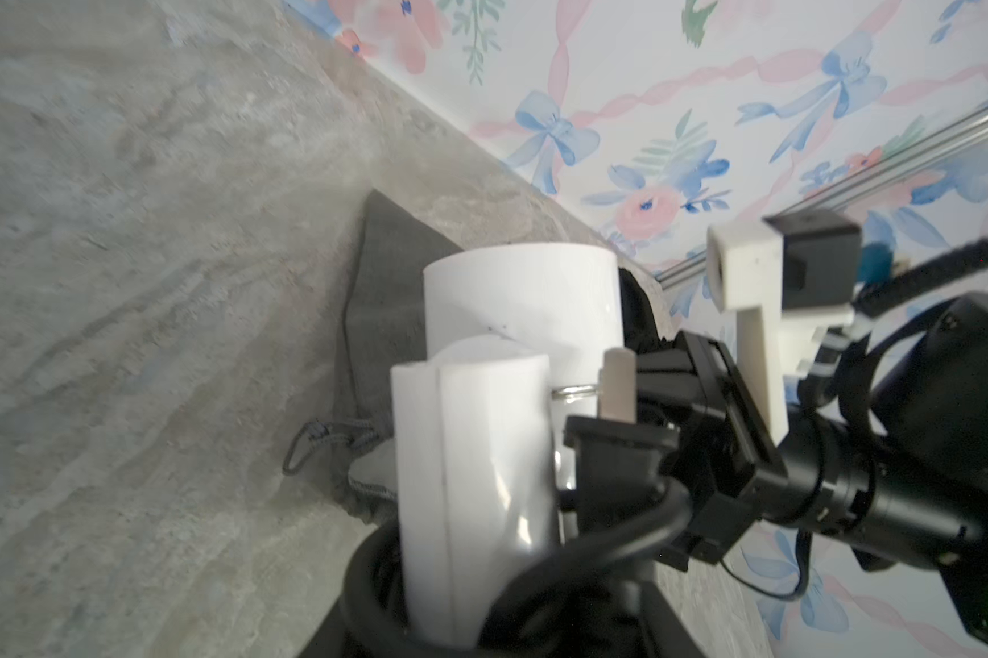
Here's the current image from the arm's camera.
<question>Is the grey cloth pouch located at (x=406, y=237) less than 200 mm from the gripper's fingertips?
1. No 2. Yes</question>
<answer>1</answer>
